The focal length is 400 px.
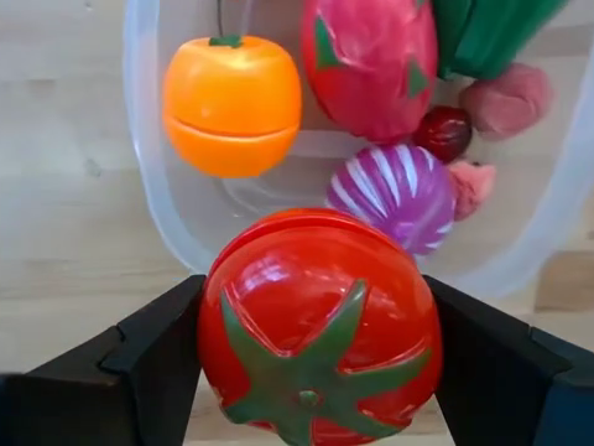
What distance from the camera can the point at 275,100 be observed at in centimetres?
14.3

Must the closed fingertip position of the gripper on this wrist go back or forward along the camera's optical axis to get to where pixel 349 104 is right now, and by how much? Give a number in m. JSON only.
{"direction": "forward", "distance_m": 0.034}

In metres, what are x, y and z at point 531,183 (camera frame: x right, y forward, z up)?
(0.116, 0.201, 0.019)

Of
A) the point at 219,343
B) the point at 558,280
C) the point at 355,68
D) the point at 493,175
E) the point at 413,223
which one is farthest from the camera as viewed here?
the point at 558,280

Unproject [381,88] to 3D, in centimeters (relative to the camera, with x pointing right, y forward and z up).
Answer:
(2.8, 13.6, 4.5)

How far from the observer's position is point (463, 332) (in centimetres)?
8.1

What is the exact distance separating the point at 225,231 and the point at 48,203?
9.0cm

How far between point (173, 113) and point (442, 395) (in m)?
0.12

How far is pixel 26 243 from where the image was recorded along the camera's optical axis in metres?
0.20

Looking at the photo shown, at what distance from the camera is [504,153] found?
0.20m

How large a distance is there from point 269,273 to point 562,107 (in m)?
0.18

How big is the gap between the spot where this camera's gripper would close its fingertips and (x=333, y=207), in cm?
5.7

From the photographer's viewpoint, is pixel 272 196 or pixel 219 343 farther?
pixel 272 196

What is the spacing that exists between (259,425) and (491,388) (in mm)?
46

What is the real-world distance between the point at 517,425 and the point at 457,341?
0.76 inches

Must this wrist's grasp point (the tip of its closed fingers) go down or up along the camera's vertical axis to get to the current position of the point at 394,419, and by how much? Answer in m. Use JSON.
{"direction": "down", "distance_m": 0.020}

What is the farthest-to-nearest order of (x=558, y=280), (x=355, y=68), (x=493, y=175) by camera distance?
(x=558, y=280), (x=493, y=175), (x=355, y=68)

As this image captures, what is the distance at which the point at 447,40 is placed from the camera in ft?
0.47

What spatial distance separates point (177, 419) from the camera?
0.08 metres

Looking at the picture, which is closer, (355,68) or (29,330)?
(355,68)

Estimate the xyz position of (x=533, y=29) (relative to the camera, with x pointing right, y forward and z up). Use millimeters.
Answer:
(82, 141, 67)

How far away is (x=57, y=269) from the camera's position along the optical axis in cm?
20.9

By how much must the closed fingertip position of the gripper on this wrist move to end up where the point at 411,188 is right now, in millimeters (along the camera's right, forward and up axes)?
(37, 42, 33)

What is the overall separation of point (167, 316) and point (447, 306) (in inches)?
2.31

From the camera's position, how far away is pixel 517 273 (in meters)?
0.22

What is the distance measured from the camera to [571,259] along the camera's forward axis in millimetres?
216

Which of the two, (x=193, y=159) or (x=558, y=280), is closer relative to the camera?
(x=193, y=159)
